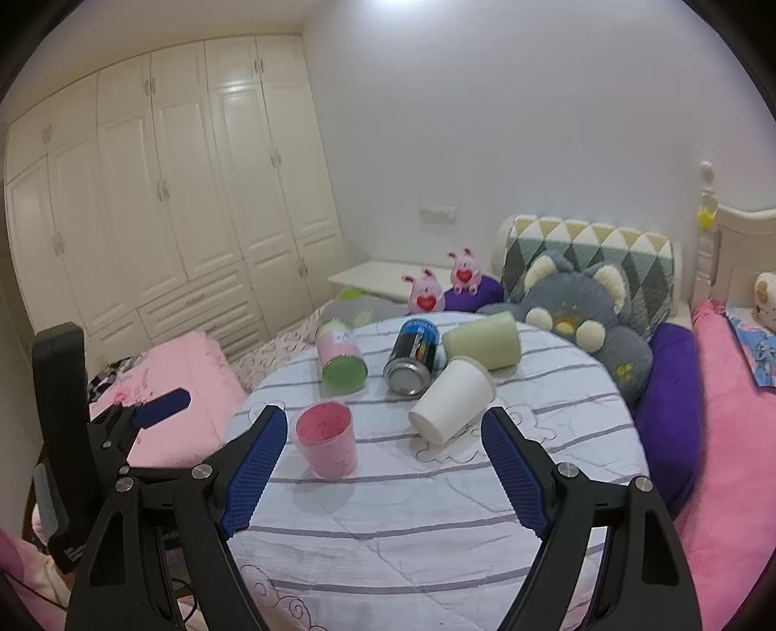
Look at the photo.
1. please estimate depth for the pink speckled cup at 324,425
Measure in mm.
About 329 mm
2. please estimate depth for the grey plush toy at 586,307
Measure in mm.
About 752 mm
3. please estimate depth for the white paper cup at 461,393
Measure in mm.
About 315 mm
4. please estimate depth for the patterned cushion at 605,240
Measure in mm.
About 801 mm
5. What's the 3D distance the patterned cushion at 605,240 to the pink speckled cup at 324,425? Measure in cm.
About 106.5 cm
